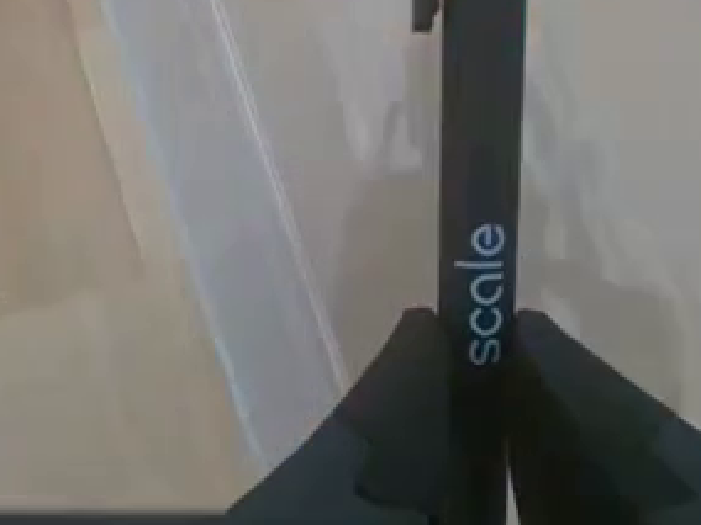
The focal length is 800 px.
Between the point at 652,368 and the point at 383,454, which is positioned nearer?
the point at 383,454

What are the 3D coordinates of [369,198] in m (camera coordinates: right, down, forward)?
(0.004, -0.014, 0.169)

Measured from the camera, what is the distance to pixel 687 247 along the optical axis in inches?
6.55

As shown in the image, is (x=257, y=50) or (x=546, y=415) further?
(x=257, y=50)

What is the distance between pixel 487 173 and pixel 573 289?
0.08m

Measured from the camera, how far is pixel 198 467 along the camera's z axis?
0.568ft

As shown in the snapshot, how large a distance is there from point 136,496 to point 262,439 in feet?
0.10

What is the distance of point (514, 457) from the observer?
3.64 inches

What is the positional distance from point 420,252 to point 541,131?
3.6 centimetres

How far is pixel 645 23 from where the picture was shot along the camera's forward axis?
16.6 cm

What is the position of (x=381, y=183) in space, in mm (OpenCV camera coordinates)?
(7, -17, 169)

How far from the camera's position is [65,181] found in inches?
6.81

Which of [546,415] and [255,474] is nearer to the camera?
[546,415]

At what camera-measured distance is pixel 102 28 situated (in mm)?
172

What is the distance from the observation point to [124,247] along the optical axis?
173 millimetres

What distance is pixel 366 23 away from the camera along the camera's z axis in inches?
6.63

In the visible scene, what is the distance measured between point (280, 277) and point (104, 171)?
4.4 centimetres

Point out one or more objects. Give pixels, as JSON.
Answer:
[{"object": "clear bin", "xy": [211, 107]}]
